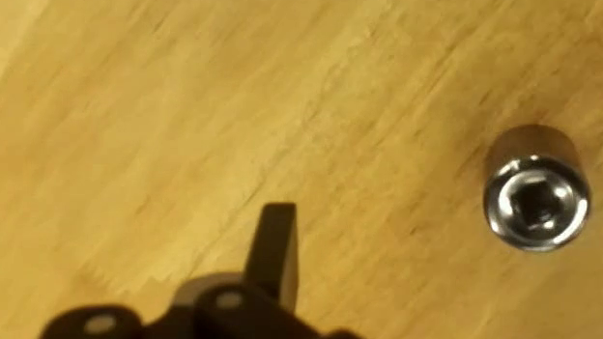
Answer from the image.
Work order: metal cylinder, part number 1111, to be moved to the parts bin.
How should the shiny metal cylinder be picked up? Grip it gently but firmly around its sides, since smooth metal can slip.
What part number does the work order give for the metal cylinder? Part number 1111
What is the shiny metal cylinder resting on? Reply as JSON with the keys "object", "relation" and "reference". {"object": "shiny metal cylinder", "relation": "on", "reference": "wooden surface"}
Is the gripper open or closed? It can't be told for sure, because only part of the dark gripper is in view and it is blurry.
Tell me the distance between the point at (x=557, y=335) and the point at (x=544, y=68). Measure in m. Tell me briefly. Straight line: 0.087 meters.
